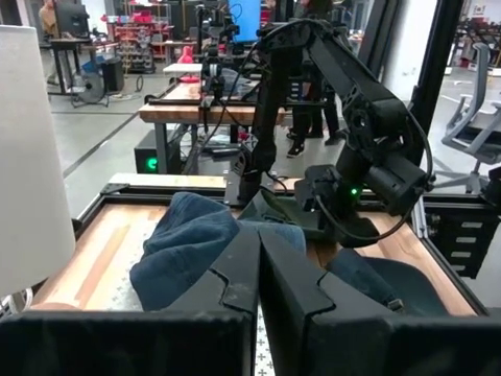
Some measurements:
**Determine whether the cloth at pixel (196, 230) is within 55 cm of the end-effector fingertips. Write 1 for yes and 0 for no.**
1

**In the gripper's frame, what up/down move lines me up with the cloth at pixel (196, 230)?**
12.7 cm down

